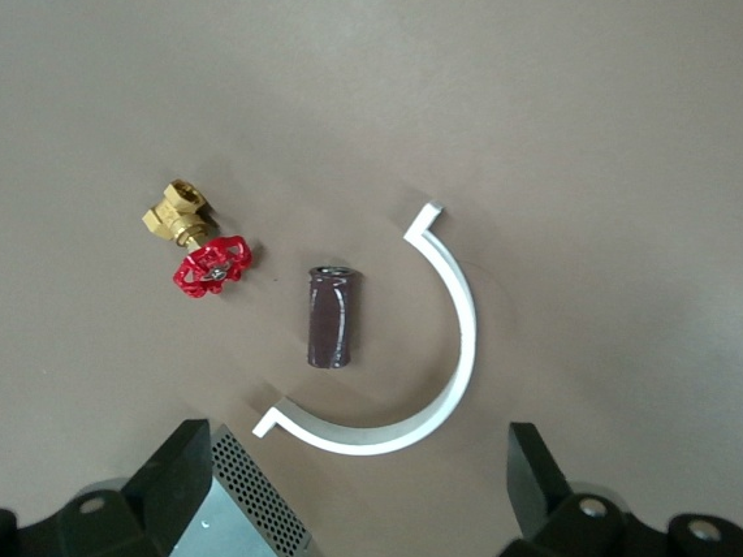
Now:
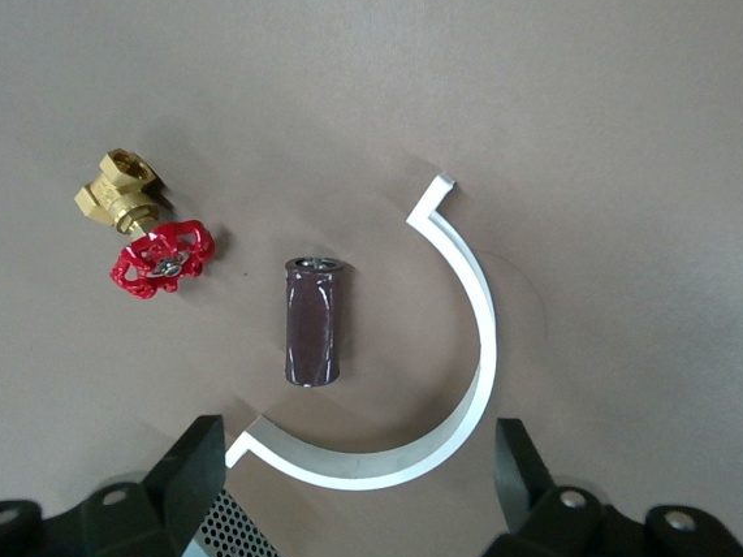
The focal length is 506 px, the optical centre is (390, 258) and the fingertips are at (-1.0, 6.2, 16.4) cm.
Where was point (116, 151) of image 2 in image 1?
[176, 181]
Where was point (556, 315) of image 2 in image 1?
[523, 315]
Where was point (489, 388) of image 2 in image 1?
[469, 373]
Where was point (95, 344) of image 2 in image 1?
[151, 337]
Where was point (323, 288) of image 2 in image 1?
[338, 289]
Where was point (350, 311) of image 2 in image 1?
[359, 310]
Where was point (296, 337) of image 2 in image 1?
[317, 329]
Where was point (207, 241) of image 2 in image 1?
[247, 252]
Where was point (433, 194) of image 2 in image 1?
[425, 217]
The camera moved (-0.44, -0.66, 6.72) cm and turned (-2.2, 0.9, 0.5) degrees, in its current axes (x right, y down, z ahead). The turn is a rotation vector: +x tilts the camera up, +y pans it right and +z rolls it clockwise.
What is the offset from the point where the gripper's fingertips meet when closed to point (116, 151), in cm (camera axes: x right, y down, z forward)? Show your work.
Match in image 1: (176, 181)
Lens distortion: small
Corrected for the turn = (176, 181) rotated by (2.2, -0.9, -0.5) degrees = (164, 162)
Parallax in x = 164 - 116 = 48 px
Pixels from centre = 164 - 390 = -226 px
Depth = (focal length * move right - pixels from centre * move ahead) / parallax = (506 * (-0.44) - (-226) * 6.72) / 48 = (-222.64 - (-1518.72)) / 48 = 1296.08 / 48 = 27.0 cm
Right of the camera = (x - centre x) * depth / focal length = (116 - 390) * 27.0 / 506 = -14.6 cm
Down from the camera = (y - centre y) * depth / focal length = (151 - 258) * 27.0 / 506 = -5.7 cm
From the fingertips = (right, down, depth) - fingertips = (-14.6, -5.7, 27.0) - (-1.0, 6.2, 16.4) = (-13.6, -11.9, 10.6) cm
Between the fingers? no
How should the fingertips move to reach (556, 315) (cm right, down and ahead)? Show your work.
Match in image 1: (523, 315)
Lens distortion: small
Corrected for the turn = (523, 315) rotated by (2.2, -0.9, -0.5) degrees = (514, 294)
Parallax in x = 514 - 556 = -42 px
Pixels from centre = 514 - 390 = 124 px
Depth = (focal length * move right - pixels from centre * move ahead) / parallax = (506 * (-0.44) - 124 * 6.72) / (-42) = (-222.64 - 833.28) / (-42) = -1055.92 / (-42) = 25.1 cm
Right of the camera = (x - centre x) * depth / focal length = (556 - 390) * 25.1 / 506 = 8.2 cm
Down from the camera = (y - centre y) * depth / focal length = (315 - 258) * 25.1 / 506 = 2.8 cm
From the fingertips = (right, down, depth) - fingertips = (8.2, 2.8, 25.1) - (-1.0, 6.2, 16.4) = (9.2, -3.4, 8.7) cm
Between the fingers? no
